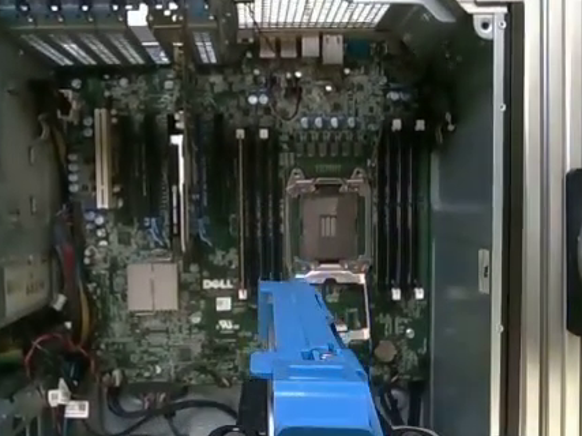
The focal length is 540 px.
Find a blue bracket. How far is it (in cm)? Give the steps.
Location: (325, 416)
Edge pixels: (272, 422), (374, 403)
Span in the image = √((374 - 272)² + (422 - 403)²) = 104 px
True span ≈ 2.2 cm
Depth = focal length · true span / span in the image = 540 · 2.2 / 104 = 11.4 cm
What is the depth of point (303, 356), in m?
0.144
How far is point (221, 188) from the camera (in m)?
0.485
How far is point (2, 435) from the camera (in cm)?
36.7
